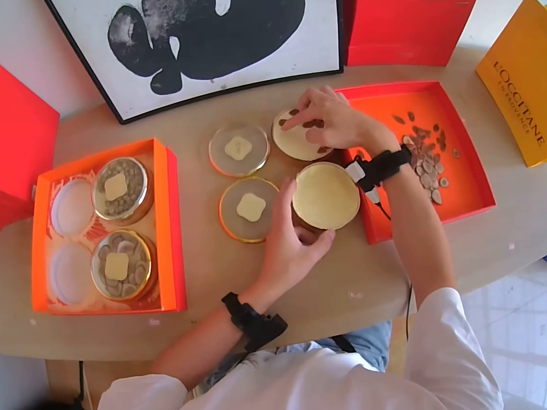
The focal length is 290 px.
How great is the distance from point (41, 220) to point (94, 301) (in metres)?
0.20

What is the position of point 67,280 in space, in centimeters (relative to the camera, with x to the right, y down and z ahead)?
(-38.1, 13.7, 42.7)

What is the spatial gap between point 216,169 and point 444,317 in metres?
0.43

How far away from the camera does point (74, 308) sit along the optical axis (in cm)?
39.6

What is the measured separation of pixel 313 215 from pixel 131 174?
30.3cm

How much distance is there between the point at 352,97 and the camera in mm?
571

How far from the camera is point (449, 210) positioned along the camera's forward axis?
0.49 m

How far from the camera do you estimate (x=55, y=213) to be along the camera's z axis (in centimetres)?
45.7

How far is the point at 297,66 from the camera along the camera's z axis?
54.0 centimetres

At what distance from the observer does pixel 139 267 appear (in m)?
0.39

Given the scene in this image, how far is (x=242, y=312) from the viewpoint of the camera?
1.262 ft

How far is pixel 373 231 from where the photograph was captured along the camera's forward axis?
440 mm

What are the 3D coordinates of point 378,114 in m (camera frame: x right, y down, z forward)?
(0.221, -0.187, 0.554)

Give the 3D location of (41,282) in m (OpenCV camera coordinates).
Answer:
(-0.426, 0.138, 0.396)

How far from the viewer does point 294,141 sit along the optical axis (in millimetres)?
497

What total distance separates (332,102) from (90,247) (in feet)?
1.55

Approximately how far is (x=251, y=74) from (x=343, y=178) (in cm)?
27.7

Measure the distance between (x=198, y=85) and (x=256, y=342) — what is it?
48.1cm
